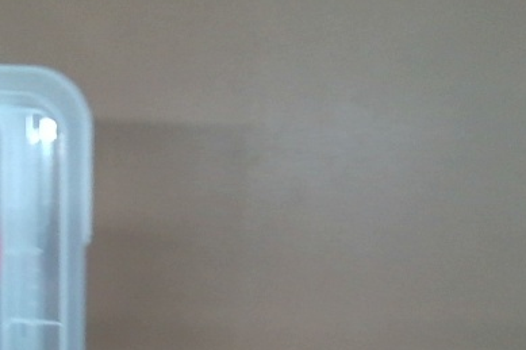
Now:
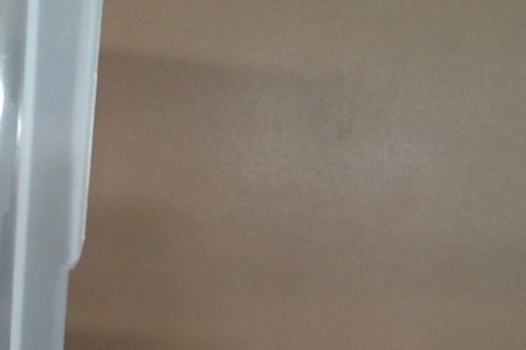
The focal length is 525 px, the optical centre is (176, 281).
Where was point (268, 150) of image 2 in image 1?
[209, 173]
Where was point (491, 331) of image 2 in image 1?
[367, 281]
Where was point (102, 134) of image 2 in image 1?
[104, 171]
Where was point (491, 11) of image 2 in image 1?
[342, 77]
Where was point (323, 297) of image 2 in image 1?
[253, 265]
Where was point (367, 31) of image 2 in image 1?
[264, 95]
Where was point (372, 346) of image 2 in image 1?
[288, 295]
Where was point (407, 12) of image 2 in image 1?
[289, 82]
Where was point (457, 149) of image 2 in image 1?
[330, 164]
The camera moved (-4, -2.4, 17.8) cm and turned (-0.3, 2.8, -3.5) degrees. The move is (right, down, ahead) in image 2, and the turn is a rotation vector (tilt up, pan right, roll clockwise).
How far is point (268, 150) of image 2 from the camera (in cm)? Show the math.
Same point in image 1: (209, 173)
Lens distortion: small
Without the rotation = (209, 173) rotated by (0.3, -2.8, 3.5) degrees = (190, 172)
Parallax in x = 190 - 268 = -78 px
Pixels from centre = 190 - 176 = 14 px
Depth = (focal length * move right - pixels from centre * move ahead) / parallax = (525 * (-4) - 14 * 17.8) / (-78) = (-2100 - 249.2) / (-78) = -2349.2 / (-78) = 30.1 cm
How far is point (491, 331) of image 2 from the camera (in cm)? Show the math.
Same point in image 1: (367, 281)
Lens distortion: small
Without the rotation = (367, 281) rotated by (0.3, -2.8, 3.5) degrees = (338, 289)
Parallax in x = 338 - 491 = -153 px
Pixels from centre = 338 - 176 = 162 px
Depth = (focal length * move right - pixels from centre * move ahead) / parallax = (525 * (-4) - 162 * 17.8) / (-153) = (-2100 - 2883.6) / (-153) = -4983.6 / (-153) = 32.6 cm
